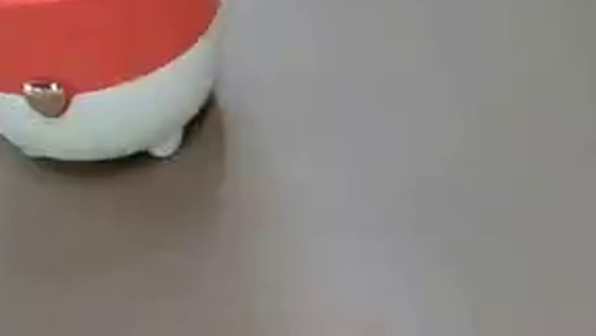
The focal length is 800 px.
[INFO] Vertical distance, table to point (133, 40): 10.9 centimetres
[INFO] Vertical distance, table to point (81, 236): 0.0 centimetres
